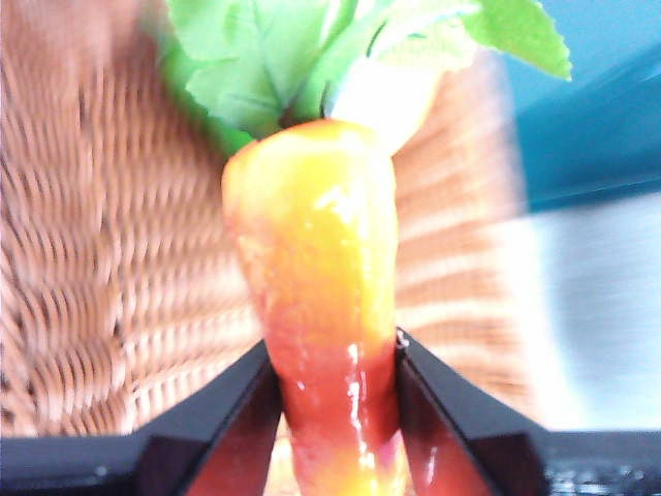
* **far object point <165, 460> vs the carrot located at <320, 310>:** The carrot located at <320, 310>
* **point <118, 146> depth estimate:** 0.202 metres
* **front-most of point <315, 36>, point <92, 319>:** Point <315, 36>
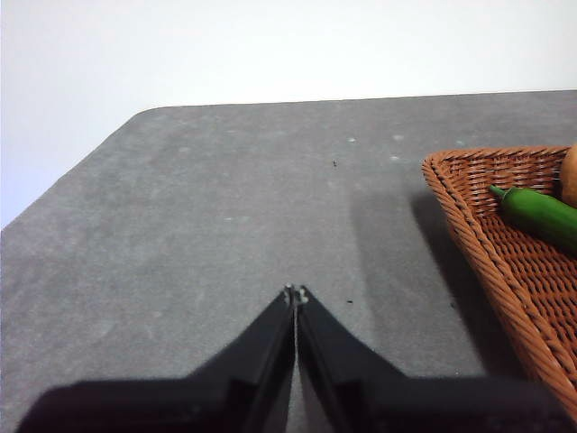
* **far object the green vegetable located at <541, 217> vs the wicker basket located at <478, 226>:** The green vegetable
* **point <263, 284> depth estimate:** 0.321 metres
* **front-most of point <11, 398>, point <121, 188>:** Point <11, 398>
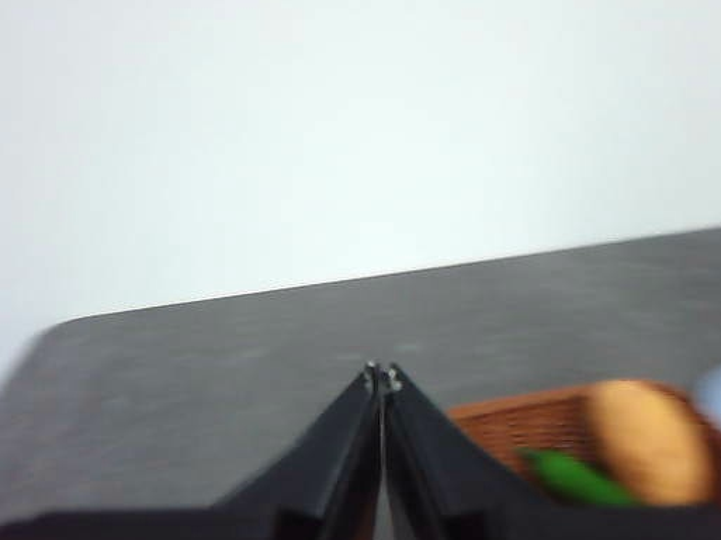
* **far object point <345, 13> vs the brown wicker basket located at <512, 416>:** Point <345, 13>
* **the dark green pepper located at <581, 480> depth estimate:** 0.422 metres
* **front-most of the yellow-brown potato located at <645, 443>, point <395, 401>:** Point <395, 401>
